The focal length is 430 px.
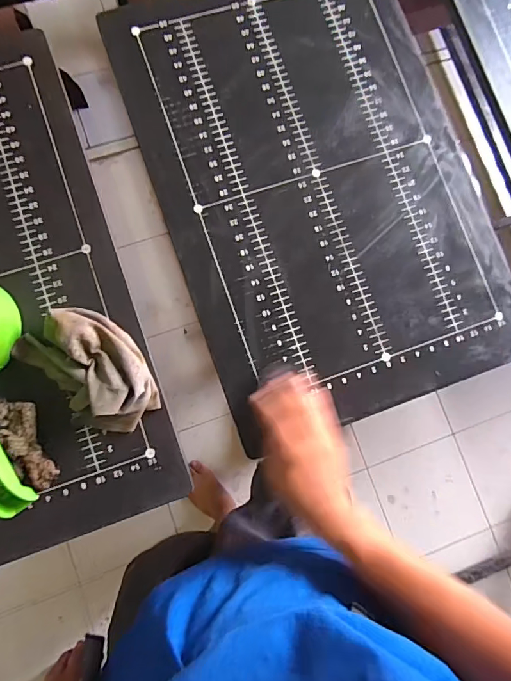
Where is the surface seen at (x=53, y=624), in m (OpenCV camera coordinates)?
(-0.606, 0.849, 1.293)

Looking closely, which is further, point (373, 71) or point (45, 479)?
point (373, 71)

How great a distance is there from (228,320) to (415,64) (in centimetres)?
43.3

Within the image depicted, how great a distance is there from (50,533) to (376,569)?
0.346 meters

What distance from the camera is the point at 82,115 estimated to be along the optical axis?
1.405m

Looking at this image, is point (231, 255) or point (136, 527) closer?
point (231, 255)

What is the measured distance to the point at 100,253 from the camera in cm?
50.3

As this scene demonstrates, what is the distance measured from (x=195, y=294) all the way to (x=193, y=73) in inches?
11.43

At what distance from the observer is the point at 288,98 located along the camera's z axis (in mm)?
559

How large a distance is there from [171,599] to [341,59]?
69.5 centimetres

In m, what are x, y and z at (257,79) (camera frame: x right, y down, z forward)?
(0.001, -0.344, 0.559)

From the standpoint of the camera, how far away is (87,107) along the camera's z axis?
1412mm

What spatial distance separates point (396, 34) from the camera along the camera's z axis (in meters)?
0.586

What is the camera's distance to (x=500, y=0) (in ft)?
2.042

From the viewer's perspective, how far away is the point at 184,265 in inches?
20.79

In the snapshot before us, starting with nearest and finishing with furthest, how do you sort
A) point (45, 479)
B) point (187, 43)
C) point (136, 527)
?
point (45, 479) → point (187, 43) → point (136, 527)

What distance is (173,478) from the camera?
49.1 centimetres

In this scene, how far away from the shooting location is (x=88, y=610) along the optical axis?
1.279m

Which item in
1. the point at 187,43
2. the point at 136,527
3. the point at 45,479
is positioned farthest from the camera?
the point at 136,527

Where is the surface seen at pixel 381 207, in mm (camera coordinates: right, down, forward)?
(161, -172, 561)

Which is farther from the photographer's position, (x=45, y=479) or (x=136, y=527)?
(x=136, y=527)

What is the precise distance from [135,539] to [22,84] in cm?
122.7

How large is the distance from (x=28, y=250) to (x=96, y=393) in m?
0.196
